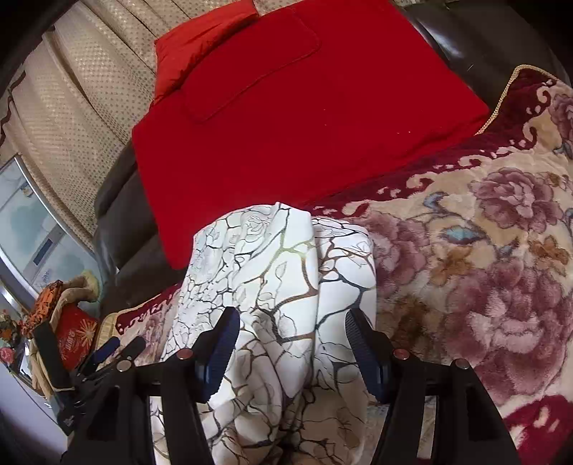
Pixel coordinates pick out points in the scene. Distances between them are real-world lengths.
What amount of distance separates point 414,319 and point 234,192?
41.9 cm

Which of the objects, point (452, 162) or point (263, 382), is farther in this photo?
point (452, 162)

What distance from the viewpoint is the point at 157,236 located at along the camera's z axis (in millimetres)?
556

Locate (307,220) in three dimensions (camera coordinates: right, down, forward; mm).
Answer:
(15, -27, 185)

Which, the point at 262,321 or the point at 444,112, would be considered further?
the point at 444,112

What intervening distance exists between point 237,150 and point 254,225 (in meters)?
0.303

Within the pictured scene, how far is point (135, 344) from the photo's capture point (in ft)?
0.647

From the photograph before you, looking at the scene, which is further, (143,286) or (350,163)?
(143,286)

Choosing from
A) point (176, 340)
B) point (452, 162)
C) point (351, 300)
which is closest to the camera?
point (351, 300)

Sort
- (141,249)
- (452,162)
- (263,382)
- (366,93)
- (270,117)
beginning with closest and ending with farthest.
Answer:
(263,382) → (452,162) → (366,93) → (270,117) → (141,249)

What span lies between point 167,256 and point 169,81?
0.524 m

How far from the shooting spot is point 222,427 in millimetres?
95

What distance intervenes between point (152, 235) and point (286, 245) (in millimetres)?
598

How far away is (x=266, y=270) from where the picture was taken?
0.174 meters

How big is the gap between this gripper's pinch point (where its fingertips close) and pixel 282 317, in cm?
1.8

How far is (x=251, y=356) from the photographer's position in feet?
0.422

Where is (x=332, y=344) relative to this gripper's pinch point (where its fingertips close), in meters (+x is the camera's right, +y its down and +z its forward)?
(0.026, 0.022, 0.001)

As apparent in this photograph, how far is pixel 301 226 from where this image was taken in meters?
0.181

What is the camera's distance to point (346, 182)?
375mm

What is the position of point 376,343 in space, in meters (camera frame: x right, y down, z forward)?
(0.036, 0.039, 0.082)

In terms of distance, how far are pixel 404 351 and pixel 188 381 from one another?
0.273 ft

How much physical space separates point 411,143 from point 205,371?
42.5cm

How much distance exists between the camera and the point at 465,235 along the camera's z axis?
0.566ft

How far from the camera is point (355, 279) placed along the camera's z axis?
0.155 meters

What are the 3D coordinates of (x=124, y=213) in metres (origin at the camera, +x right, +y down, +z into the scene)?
(-0.575, -0.135, 0.600)

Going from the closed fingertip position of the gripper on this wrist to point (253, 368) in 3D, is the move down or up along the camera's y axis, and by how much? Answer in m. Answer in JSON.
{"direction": "down", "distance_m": 0.036}

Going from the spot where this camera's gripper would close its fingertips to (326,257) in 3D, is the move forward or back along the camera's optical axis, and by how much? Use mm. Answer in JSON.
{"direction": "forward", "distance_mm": 48}
